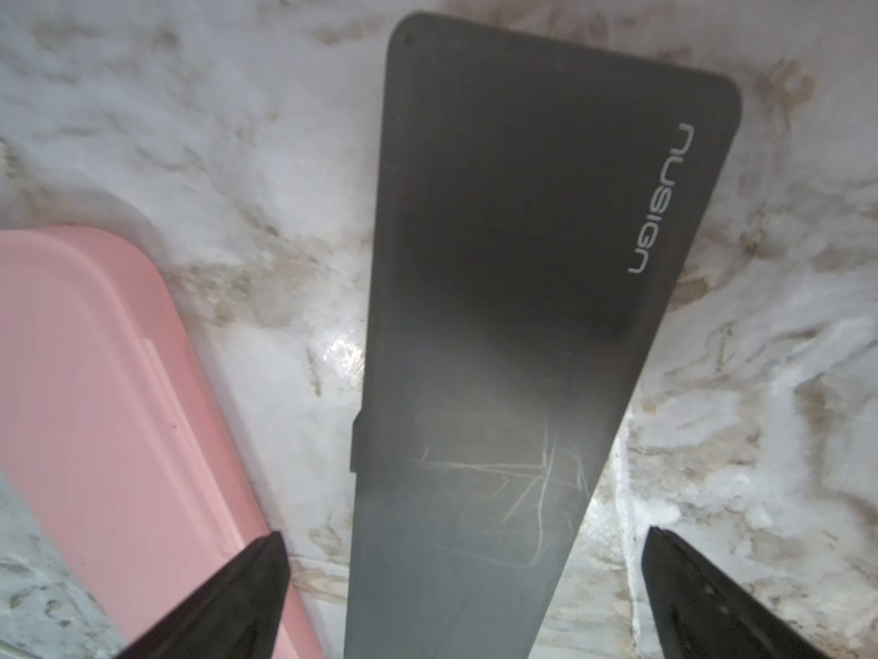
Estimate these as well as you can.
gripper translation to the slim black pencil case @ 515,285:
0.01 m right; 0.06 m up; 0.02 m forward
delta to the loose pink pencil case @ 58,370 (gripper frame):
0.12 m left; 0.03 m up; 0.04 m forward
